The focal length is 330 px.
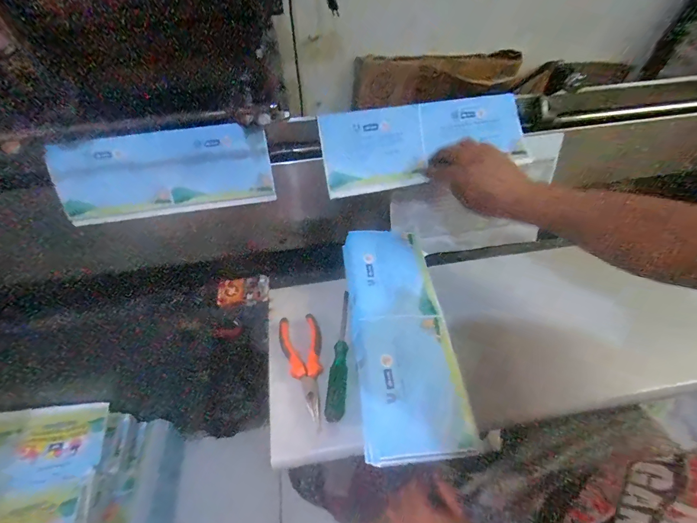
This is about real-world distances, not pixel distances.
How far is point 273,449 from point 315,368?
4.04 inches

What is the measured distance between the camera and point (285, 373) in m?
0.443

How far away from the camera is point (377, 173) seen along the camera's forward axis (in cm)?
50.4

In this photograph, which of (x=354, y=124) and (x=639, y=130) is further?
(x=639, y=130)

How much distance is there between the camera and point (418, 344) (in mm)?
406

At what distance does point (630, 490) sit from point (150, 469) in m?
0.945

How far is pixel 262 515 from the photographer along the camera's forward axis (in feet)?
2.988

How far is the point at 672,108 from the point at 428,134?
446 millimetres

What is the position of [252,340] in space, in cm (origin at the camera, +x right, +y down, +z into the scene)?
(-19.2, 15.8, 66.3)

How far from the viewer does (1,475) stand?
609mm

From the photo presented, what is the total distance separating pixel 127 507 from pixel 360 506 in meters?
0.618

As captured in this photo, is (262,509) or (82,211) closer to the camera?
(82,211)

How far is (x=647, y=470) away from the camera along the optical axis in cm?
31.8

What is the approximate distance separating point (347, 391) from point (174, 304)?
411 mm

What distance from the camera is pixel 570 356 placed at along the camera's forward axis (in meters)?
0.517

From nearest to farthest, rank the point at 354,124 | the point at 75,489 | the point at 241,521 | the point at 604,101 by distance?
1. the point at 354,124
2. the point at 604,101
3. the point at 75,489
4. the point at 241,521

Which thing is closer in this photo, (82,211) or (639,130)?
(82,211)

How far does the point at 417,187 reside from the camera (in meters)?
0.515

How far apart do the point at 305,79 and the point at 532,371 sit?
0.964 meters

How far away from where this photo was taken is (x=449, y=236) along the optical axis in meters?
0.625

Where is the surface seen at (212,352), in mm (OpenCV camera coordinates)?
(-273, 183, 670)

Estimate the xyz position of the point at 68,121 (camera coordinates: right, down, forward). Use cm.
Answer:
(-38.1, -19.0, 45.2)

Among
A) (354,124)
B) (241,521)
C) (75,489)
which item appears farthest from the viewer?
(241,521)
